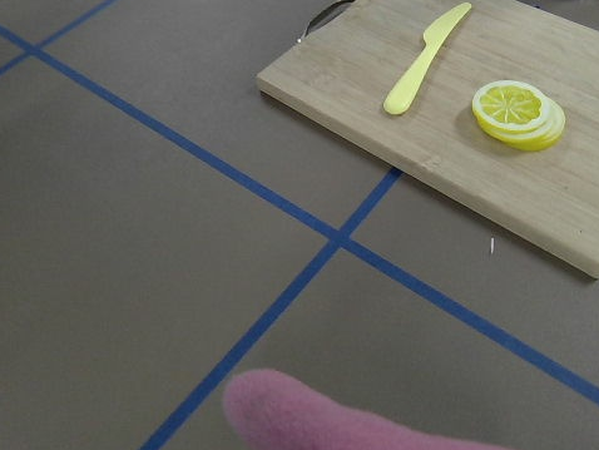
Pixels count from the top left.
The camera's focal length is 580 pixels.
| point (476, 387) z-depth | 36 centimetres. |
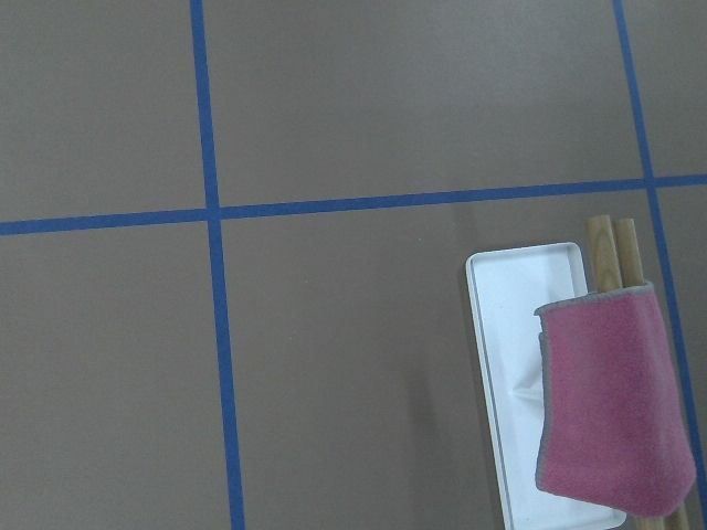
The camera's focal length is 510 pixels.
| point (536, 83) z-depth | 48 centimetres. |
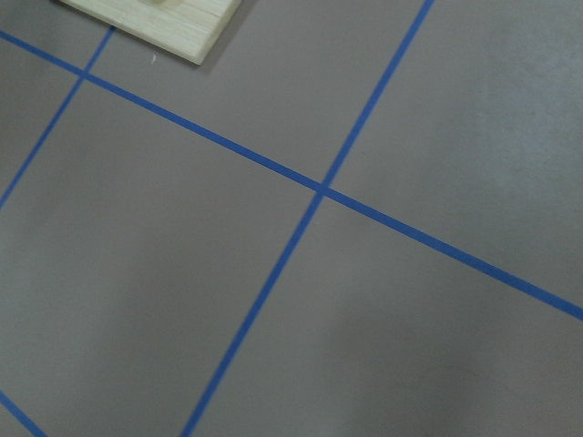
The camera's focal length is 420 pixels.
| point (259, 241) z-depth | 46 centimetres. |
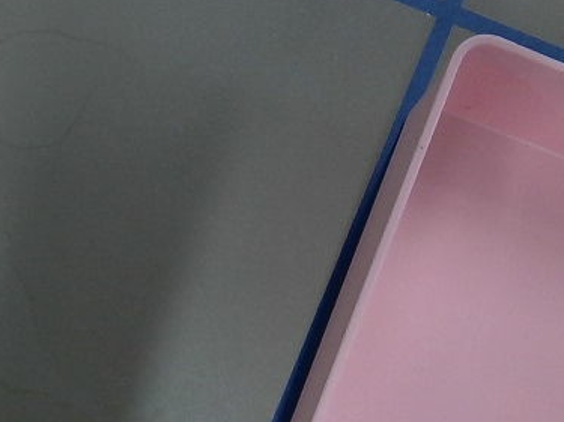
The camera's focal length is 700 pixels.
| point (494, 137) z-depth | 39 centimetres. |
